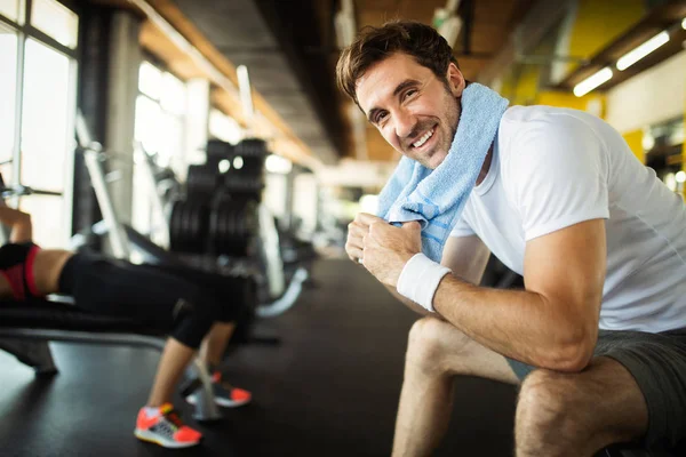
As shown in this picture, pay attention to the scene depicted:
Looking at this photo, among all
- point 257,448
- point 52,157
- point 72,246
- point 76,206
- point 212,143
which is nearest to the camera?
point 257,448

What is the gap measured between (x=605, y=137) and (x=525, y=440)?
0.44 meters

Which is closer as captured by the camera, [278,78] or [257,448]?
[257,448]

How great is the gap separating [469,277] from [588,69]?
13.3 ft

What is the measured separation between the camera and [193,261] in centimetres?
330

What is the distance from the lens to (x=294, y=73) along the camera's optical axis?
486 cm

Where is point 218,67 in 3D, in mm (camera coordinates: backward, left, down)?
(-5824, 1453, -1882)

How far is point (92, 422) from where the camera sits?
4.76 feet

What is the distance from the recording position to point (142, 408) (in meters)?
1.53

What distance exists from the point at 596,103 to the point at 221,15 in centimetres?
382

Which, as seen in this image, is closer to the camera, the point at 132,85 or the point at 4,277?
the point at 4,277

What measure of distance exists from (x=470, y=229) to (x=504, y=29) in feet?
14.5

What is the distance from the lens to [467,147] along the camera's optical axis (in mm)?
798

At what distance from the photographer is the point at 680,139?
365cm

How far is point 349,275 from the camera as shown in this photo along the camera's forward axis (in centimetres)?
605

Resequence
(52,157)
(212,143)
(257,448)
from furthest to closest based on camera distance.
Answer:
(212,143) → (52,157) → (257,448)

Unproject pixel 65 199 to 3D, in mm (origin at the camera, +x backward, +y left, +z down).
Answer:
(-3623, 2021, -212)

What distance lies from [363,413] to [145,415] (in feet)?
2.21

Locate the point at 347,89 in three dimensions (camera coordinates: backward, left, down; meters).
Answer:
(-1.01, -0.01, -0.28)

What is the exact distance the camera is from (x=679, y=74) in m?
3.88

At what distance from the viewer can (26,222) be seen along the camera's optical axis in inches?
62.5

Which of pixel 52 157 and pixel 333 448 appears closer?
pixel 333 448

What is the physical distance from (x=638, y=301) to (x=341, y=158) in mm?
12796
